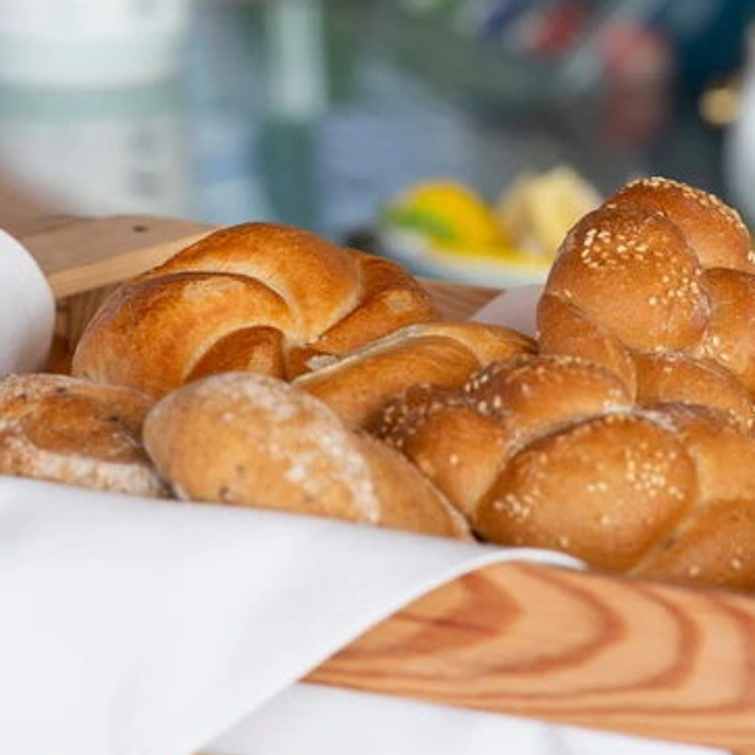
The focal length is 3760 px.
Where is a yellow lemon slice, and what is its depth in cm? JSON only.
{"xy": [448, 217], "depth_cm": 153.2}
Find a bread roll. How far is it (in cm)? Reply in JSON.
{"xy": [602, 469], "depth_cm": 92.6}
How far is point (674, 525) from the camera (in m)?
0.935
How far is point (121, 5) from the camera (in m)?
1.841
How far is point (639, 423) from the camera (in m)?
0.937
